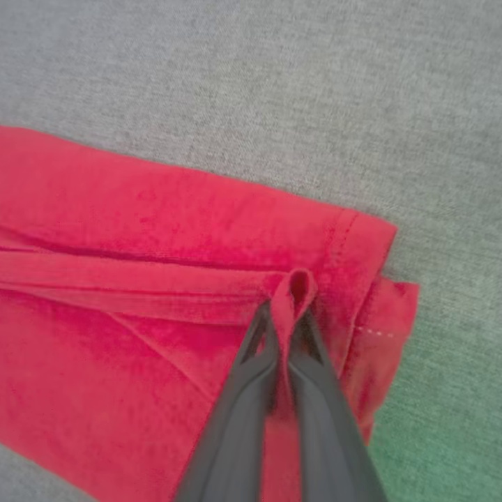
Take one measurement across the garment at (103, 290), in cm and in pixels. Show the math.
Physical size ≈ 13.1 cm
Opposite edges: (59, 475), (135, 158)
Size in the image = √((135 - 59)² + (475 - 158)²) = 326 px
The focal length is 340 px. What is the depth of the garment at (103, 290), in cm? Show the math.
Depth = focal length × physical size / size in the image = 340 × 13.1 / 326 = 13.7 cm
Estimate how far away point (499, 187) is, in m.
0.115
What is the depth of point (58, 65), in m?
0.175
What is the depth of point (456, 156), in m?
0.120
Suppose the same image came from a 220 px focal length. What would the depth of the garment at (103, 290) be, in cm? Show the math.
Depth = focal length × physical size / size in the image = 220 × 13.1 / 326 = 8.8 cm
